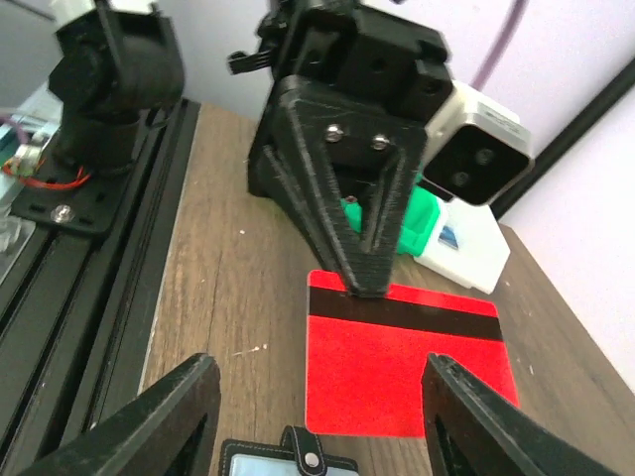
Operator: Of pixel <77, 82> and pixel <616, 64>, is the latter farther from the camera?
Options: No | Yes
Robot: Yes
Operator: Looking at this photo, what's the depth of pixel <317, 87>?
Options: 94 mm | 156 mm
Robot: 156 mm
Operator: Estimate the distance between the camera and pixel <398, 75>.
Options: 340 mm | 158 mm | 232 mm | 107 mm
Robot: 158 mm
Operator: For this image, determine the depth of pixel <170, 63>.
Options: 2351 mm | 1202 mm | 615 mm | 314 mm
Robot: 314 mm
Operator: Which is nearer to the camera, would you say: pixel <328, 31> or pixel <176, 82>?
Options: pixel <176, 82> | pixel <328, 31>
Robot: pixel <328, 31>
